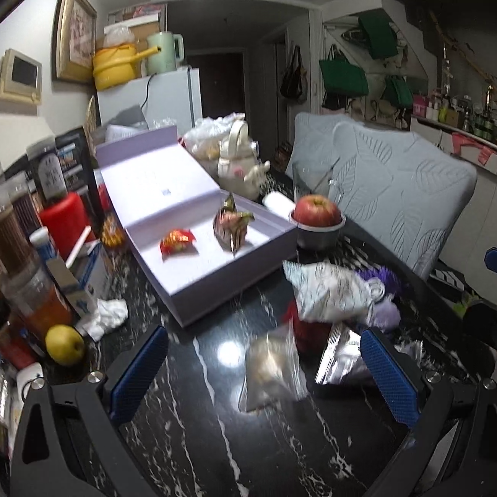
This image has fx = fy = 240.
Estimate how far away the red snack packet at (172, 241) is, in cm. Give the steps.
Real size ≈ 6.4 cm
Endpoints: (159, 249), (192, 232)
Size in pixels = √((192 - 159)² + (249 - 232)²) = 37 px
Depth = focal length × real size / size in pixels = 240 × 6.4 / 37 = 41.5 cm
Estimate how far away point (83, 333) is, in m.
0.25
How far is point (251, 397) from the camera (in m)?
0.21
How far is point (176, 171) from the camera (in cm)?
48.3
